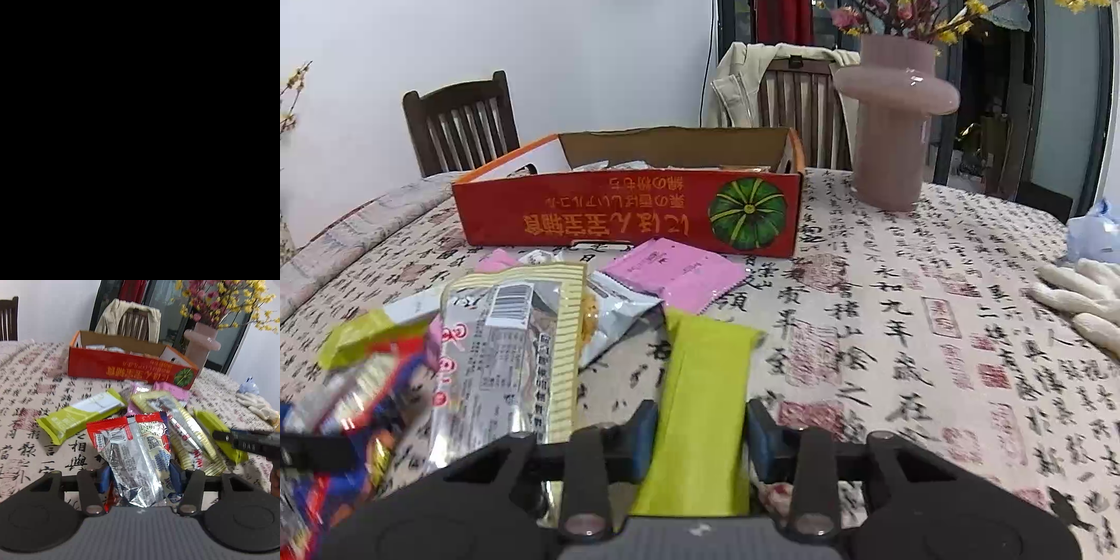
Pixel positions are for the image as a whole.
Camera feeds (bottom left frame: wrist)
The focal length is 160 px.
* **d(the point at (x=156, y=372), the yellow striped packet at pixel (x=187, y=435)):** 215 mm
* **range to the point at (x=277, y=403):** 1883 mm
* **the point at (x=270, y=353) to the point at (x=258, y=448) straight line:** 2778 mm
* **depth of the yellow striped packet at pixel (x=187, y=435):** 210 mm
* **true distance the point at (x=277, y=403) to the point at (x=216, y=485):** 2832 mm
